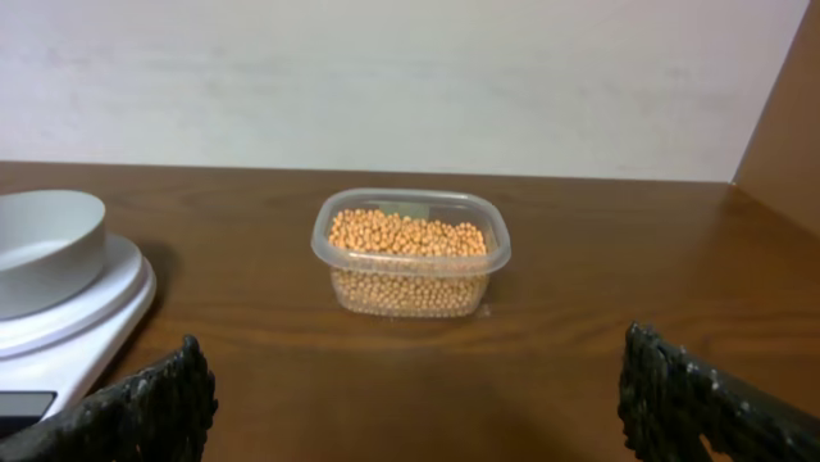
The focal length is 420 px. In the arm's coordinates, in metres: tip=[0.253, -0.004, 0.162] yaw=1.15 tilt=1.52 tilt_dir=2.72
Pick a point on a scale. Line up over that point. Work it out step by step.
Scale: pixel (60, 342)
Going straight down, the gripper lands: below the picture
Offset right in the picture ≈ -0.233 m
Offset up in the picture ≈ 0.143 m
Picture right, in the arm's axes = (cos(yaw), sin(yaw)) = (cos(1.15), sin(1.15)) = (0.408, 0.913)
Picture up, in the arm's axes = (-sin(yaw), cos(yaw)) = (-0.913, 0.408)
Move = offset right × picture right + offset up × picture up = -0.233 × (0.408, 0.913) + 0.143 × (-0.913, 0.408) = (-0.226, -0.154) m
Target = tip + move = (0.253, -0.004) + (-0.226, -0.154) = (0.027, -0.158) m
Length of the move = √((-0.226)² + (-0.154)²) = 0.273 m
Lined up to begin with (within 0.02 m)? 0.273 ≥ 0.02, so no
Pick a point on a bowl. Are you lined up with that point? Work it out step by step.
Bowl: pixel (53, 226)
Going straight down, the gripper lands: below the picture
Offset right in the picture ≈ -0.292 m
Offset up in the picture ≈ 0.233 m
Picture right, in the arm's axes = (cos(yaw), sin(yaw)) = (cos(1.15), sin(1.15)) = (0.408, 0.913)
Picture up, in the arm's axes = (-sin(yaw), cos(yaw)) = (-0.913, 0.408)
Move = offset right × picture right + offset up × picture up = -0.292 × (0.408, 0.913) + 0.233 × (-0.913, 0.408) = (-0.332, -0.172) m
Target = tip + move = (0.253, -0.004) + (-0.332, -0.172) = (-0.079, -0.176) m
Length of the move = √((-0.332)² + (-0.172)²) = 0.374 m
Lined up (within 0.02 m)? 0.374 ≥ 0.02, so no
